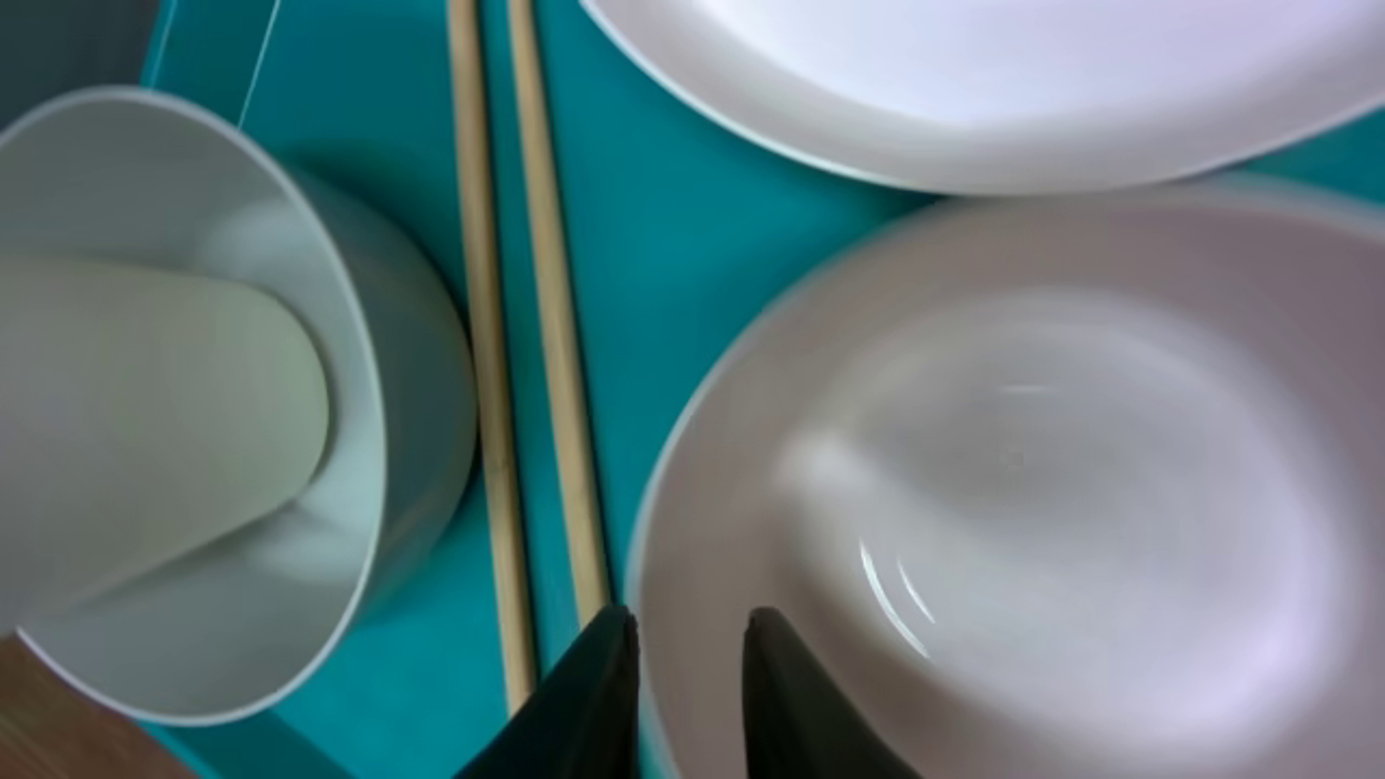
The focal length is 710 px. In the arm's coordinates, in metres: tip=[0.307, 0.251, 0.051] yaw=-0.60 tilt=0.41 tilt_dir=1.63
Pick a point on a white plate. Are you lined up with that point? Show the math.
White plate: at (944, 96)
Spot straight below the gripper: (739, 553)
Offset right in the image ≈ 0.034 m
Offset up in the image ≈ 0.084 m
Image right, in the arm's axes = (cos(yaw), sin(yaw)) = (cos(-0.60), sin(-0.60)) = (0.825, -0.565)
Image up, in the arm's axes = (-sin(yaw), cos(yaw)) = (0.565, 0.825)
Move = offset right · image right + offset up · image up = 0.034 · (0.825, -0.565) + 0.084 · (0.565, 0.825) = (0.076, 0.050) m
Goal = tip + move = (0.307, 0.251) + (0.076, 0.050) = (0.383, 0.301) m
Distance to move = √(0.076² + 0.050²) = 0.091 m
Lined up (within 0.02 m)? 0.091 ≥ 0.02, so no
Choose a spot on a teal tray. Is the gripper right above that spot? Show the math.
Teal tray: at (704, 219)
Spot straight below the gripper: (739, 553)
Offset right in the image ≈ -0.012 m
Offset up in the image ≈ 0.065 m
Image right, in the arm's axes = (cos(yaw), sin(yaw)) = (cos(-0.60), sin(-0.60)) = (0.825, -0.565)
Image up, in the arm's axes = (-sin(yaw), cos(yaw)) = (0.565, 0.825)
Move = offset right · image right + offset up · image up = -0.012 · (0.825, -0.565) + 0.065 · (0.565, 0.825) = (0.027, 0.060) m
Goal = tip + move = (0.307, 0.251) + (0.027, 0.060) = (0.334, 0.311) m
Distance to move = √(0.027² + 0.060²) = 0.066 m
Lined up (within 0.02 m)? 0.066 ≥ 0.02, so no
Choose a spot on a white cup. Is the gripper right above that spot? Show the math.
White cup: at (161, 368)
Spot straight below the gripper: (739, 553)
Offset right in the image ≈ -0.107 m
Offset up in the image ≈ 0.034 m
Image right, in the arm's axes = (cos(yaw), sin(yaw)) = (cos(-0.60), sin(-0.60)) = (0.825, -0.565)
Image up, in the arm's axes = (-sin(yaw), cos(yaw)) = (0.565, 0.825)
Move = offset right · image right + offset up · image up = -0.107 · (0.825, -0.565) + 0.034 · (0.565, 0.825) = (-0.069, 0.089) m
Goal = tip + move = (0.307, 0.251) + (-0.069, 0.089) = (0.238, 0.340) m
Distance to move = √((-0.069)² + 0.089²) = 0.113 m
Lined up (within 0.02 m)? 0.113 ≥ 0.02, so no
